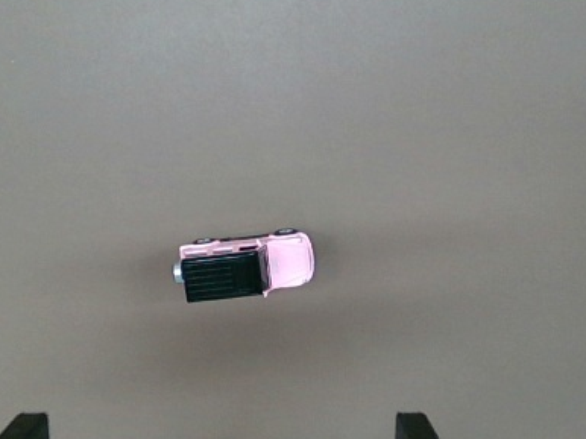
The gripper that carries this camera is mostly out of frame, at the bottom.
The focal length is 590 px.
> How much space is there between your fingertips and the toy? No need to be exact.
Distance is 37 cm.
